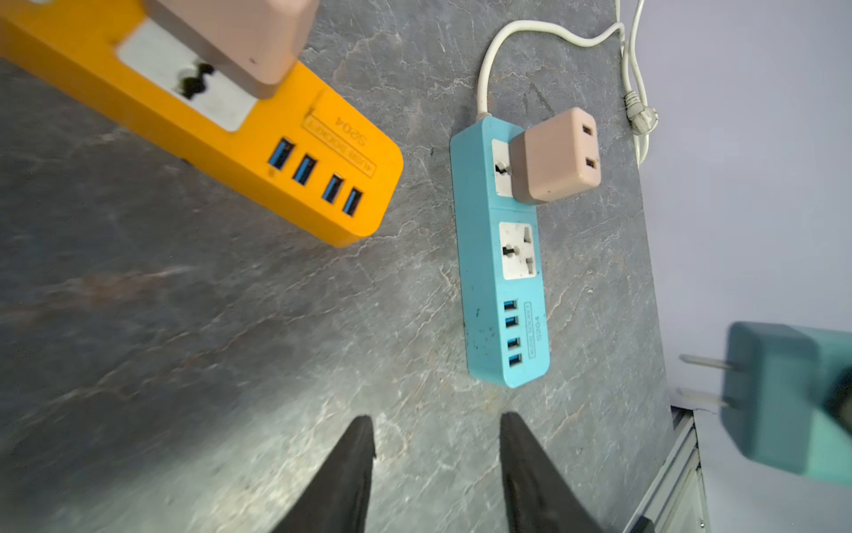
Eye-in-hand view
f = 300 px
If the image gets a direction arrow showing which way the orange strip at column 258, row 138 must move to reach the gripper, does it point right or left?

right

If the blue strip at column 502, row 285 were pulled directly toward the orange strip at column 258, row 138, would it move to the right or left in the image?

left

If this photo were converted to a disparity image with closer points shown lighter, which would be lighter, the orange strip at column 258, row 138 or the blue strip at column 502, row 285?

the orange strip

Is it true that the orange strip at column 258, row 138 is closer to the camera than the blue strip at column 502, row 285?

yes

